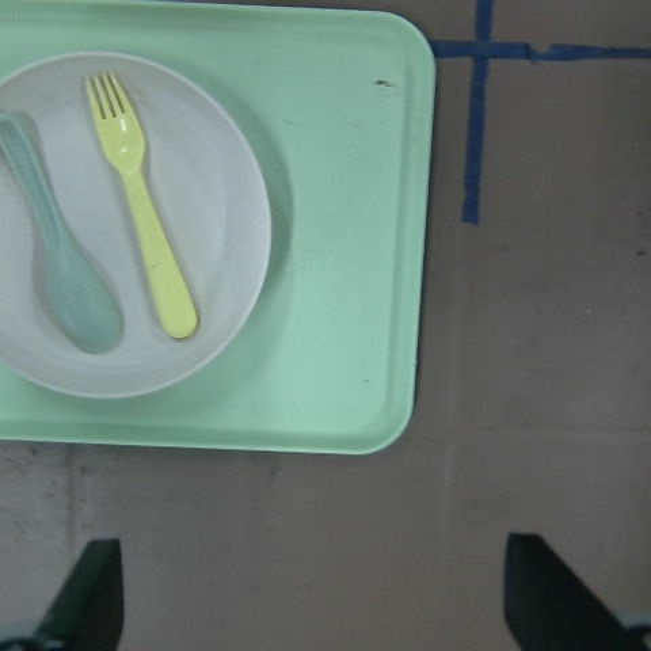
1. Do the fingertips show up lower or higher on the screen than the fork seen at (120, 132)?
lower
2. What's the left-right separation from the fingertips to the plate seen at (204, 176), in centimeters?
5.0 cm to the left
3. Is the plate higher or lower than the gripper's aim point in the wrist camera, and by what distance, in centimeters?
12.6 cm up
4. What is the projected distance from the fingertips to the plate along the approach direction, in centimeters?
roughly 23.6 cm
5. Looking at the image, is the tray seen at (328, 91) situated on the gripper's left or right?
right
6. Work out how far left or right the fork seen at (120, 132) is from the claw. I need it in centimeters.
9.9 cm to the left
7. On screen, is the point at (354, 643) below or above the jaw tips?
below
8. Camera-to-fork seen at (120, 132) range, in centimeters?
roughly 37.4 cm
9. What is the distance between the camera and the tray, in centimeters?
roughly 38.0 cm
